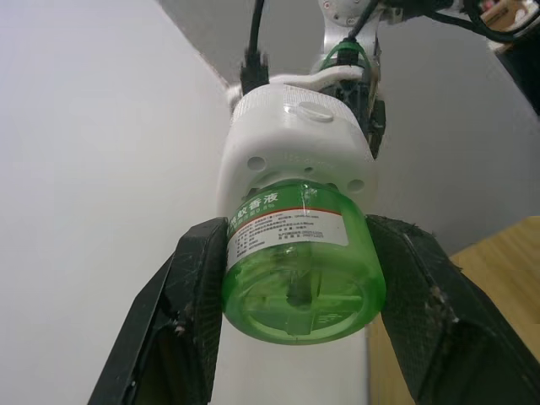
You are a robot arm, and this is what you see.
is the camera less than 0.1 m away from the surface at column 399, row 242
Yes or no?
Yes.

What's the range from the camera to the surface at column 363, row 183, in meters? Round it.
0.10 m.

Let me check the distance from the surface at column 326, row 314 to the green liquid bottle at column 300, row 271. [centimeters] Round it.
2 cm.

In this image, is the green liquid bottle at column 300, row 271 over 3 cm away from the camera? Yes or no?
Yes.

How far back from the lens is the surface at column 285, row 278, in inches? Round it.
3 in.

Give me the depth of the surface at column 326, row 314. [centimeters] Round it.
8 cm.

